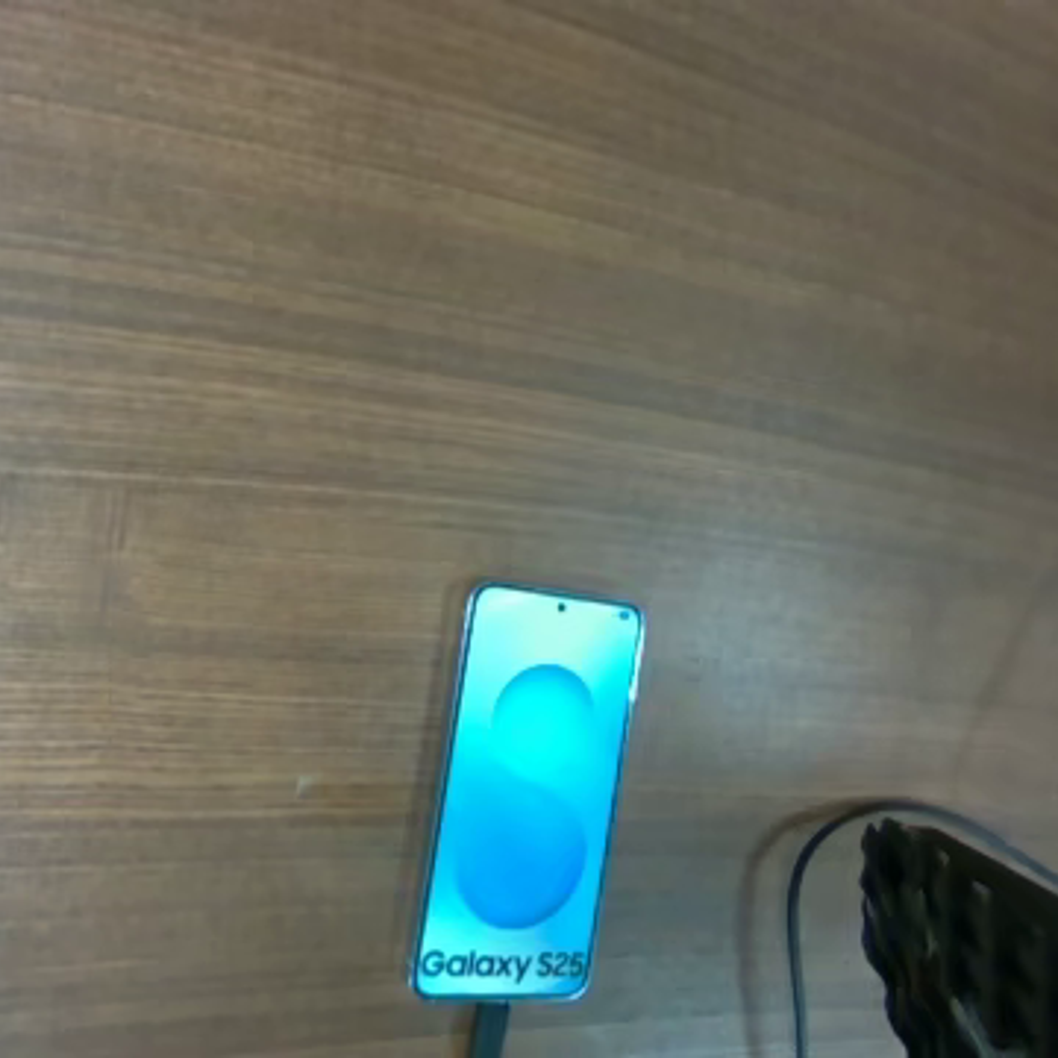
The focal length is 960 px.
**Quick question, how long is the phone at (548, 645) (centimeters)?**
14.5 cm

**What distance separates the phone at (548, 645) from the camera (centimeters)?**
34.2 cm

